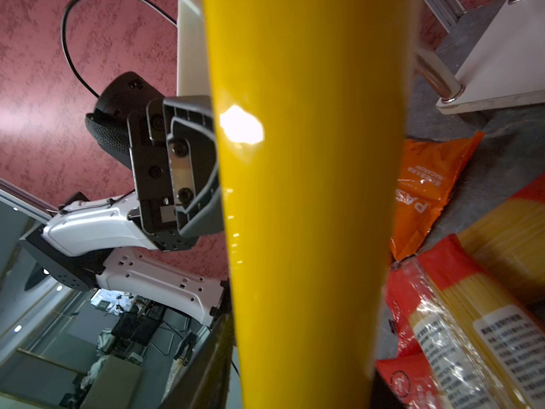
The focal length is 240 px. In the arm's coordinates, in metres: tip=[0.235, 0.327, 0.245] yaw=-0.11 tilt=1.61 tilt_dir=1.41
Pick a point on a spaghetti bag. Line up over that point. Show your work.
Spaghetti bag: at (543, 380)
Going straight down, the gripper lands: below the picture
Error right in the picture ≈ 0.048 m
Error up in the picture ≈ 0.024 m
Picture right, in the arm's axes = (cos(yaw), sin(yaw)) = (cos(-0.11), sin(-0.11)) = (0.994, -0.110)
Picture up, in the arm's axes = (-sin(yaw), cos(yaw)) = (0.110, 0.994)
Move = error right × picture right + error up × picture up = 0.048 × (0.994, -0.110) + 0.024 × (0.110, 0.994) = (0.050, 0.019) m
Target = tip + move = (0.235, 0.327) + (0.050, 0.019) = (0.285, 0.346) m
Length of the move = √(0.050² + 0.019²) = 0.053 m
Lined up before the move (within 0.02 m)? 0.053 ≥ 0.02, so no
